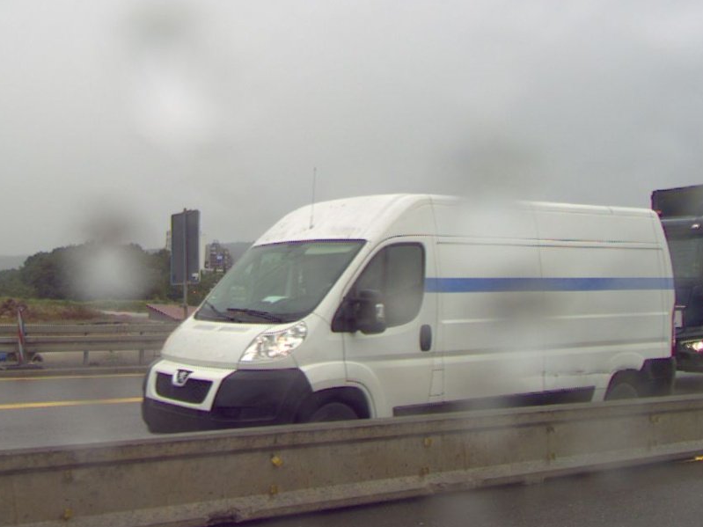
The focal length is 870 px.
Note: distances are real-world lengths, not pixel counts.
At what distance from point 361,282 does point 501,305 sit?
5.31 feet

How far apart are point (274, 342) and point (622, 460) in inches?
136

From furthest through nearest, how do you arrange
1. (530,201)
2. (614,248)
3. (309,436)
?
1. (614,248)
2. (530,201)
3. (309,436)

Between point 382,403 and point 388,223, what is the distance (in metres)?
1.64

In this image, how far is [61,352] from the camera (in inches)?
778

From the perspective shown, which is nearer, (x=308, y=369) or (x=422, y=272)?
(x=308, y=369)

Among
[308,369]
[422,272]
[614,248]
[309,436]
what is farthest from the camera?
[614,248]

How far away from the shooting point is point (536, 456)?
777 centimetres

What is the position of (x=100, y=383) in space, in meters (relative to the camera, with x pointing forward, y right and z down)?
(13.72, -4.08, 1.89)

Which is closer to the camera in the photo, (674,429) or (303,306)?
(303,306)

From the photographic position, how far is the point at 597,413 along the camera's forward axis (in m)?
8.51

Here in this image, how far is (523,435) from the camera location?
7.76m

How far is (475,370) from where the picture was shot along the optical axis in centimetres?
838

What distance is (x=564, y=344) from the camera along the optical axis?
30.5ft

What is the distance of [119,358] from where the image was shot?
17959mm

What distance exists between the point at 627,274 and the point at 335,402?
13.7ft

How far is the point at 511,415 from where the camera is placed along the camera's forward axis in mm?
7636

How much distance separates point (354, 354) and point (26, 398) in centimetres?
608

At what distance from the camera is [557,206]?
953cm

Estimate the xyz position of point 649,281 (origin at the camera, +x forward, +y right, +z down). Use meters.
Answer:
(10.41, 3.17, 0.21)

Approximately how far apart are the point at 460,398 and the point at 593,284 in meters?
2.29

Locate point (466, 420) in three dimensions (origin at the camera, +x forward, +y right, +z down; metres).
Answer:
(7.24, 0.88, 1.21)
